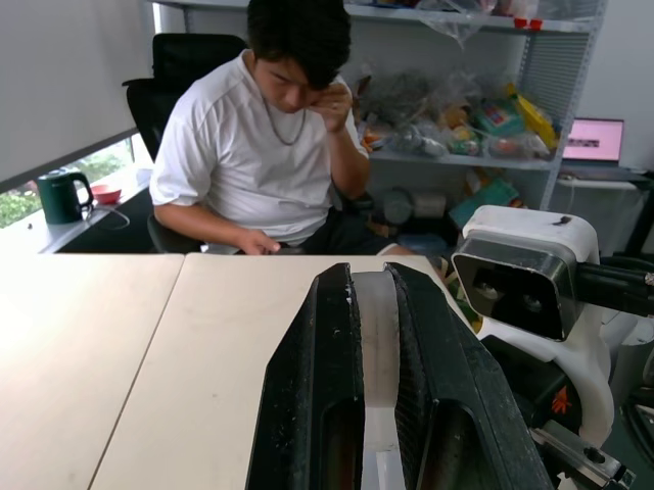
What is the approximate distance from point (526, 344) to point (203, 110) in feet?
2.71

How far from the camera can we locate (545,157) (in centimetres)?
151.8

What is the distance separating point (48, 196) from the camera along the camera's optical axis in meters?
1.28

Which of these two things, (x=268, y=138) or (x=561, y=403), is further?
(x=268, y=138)

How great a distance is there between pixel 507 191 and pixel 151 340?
1.42m

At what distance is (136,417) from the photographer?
1.178ft

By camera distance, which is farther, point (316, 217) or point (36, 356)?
point (316, 217)

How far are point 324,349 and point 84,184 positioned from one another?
160.3 centimetres

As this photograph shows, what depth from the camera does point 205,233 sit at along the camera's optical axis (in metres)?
0.90

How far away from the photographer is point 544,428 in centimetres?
14.2

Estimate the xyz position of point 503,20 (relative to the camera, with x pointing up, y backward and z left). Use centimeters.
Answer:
(75.1, -129.4, -57.9)

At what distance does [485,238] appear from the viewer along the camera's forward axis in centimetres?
15.1

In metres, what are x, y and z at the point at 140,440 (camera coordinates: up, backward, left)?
(-0.162, -0.338, 0.157)

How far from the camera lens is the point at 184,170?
880 mm

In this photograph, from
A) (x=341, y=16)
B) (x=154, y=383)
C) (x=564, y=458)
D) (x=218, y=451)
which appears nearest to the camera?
(x=564, y=458)

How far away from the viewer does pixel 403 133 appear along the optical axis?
1.50 m

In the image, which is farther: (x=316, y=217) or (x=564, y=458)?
(x=316, y=217)

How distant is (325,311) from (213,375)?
1.224ft

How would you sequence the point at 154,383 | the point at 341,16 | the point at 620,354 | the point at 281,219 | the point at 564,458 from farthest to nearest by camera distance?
the point at 281,219 → the point at 341,16 → the point at 154,383 → the point at 620,354 → the point at 564,458

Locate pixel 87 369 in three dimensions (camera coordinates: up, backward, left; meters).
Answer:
(-0.121, -0.404, 0.241)

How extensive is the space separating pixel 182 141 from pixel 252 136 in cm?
15.0

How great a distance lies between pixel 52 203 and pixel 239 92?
84.4cm

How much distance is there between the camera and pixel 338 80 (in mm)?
882
